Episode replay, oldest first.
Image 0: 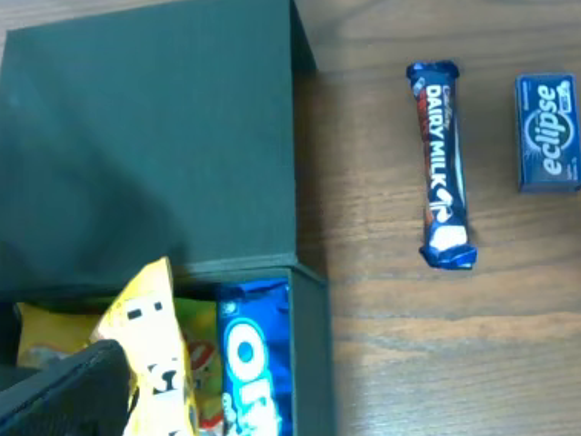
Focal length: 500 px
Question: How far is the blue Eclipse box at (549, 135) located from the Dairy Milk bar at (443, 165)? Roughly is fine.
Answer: 7 cm

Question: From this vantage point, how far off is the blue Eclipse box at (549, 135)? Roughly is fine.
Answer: 30 cm

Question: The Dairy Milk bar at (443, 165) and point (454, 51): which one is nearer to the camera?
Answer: the Dairy Milk bar at (443, 165)

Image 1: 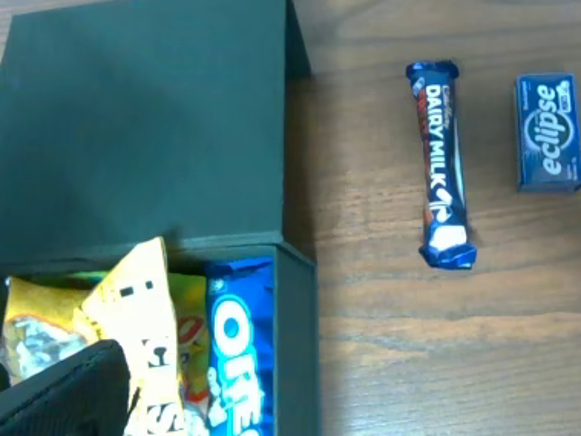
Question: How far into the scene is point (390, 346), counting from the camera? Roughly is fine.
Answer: 32 cm

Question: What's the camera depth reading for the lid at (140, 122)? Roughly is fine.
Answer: 31 cm

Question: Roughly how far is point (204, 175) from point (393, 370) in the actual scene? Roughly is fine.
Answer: 17 cm

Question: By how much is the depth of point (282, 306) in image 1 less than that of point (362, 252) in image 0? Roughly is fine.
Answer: 7 cm

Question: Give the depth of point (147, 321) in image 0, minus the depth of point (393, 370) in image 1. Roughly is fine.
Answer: -5 cm

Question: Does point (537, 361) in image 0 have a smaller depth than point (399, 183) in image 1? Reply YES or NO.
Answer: YES

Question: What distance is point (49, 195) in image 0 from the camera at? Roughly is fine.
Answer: 32 cm

